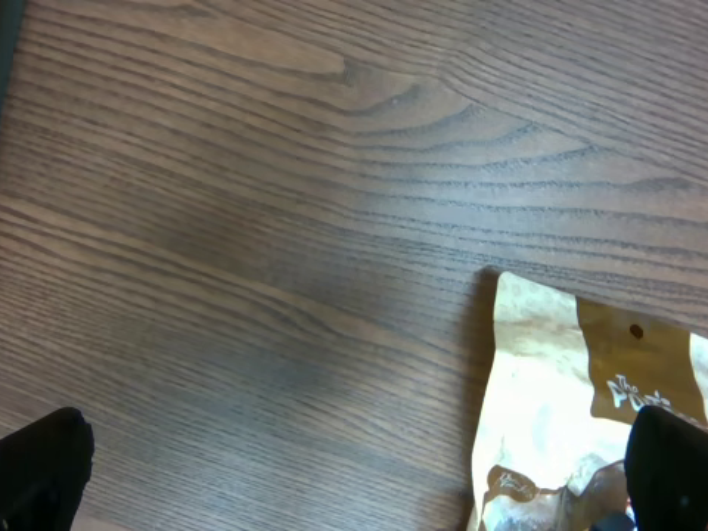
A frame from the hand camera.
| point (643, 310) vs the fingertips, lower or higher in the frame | higher |
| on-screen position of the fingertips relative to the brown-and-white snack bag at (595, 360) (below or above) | below |
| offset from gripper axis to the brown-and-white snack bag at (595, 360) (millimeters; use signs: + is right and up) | 119, -68 |
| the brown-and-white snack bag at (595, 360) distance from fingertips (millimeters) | 178 |
